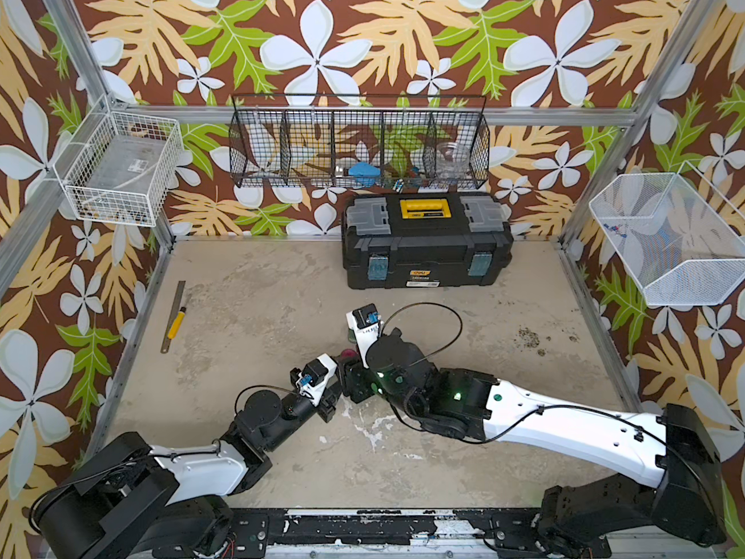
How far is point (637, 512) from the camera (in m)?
0.494
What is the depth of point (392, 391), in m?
0.557
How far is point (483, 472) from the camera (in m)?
0.835
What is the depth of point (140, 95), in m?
0.934
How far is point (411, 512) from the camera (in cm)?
78.7
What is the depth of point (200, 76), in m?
0.902
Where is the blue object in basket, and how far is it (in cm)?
(367, 174), 95.9 cm
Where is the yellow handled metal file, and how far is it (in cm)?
(179, 313), 105.6 cm
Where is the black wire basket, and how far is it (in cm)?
(335, 141), 98.8 cm
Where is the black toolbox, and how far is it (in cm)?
(389, 240), 98.6 cm
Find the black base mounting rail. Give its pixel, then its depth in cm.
(514, 533), 76.1 cm
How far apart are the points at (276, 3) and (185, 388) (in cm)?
81.3
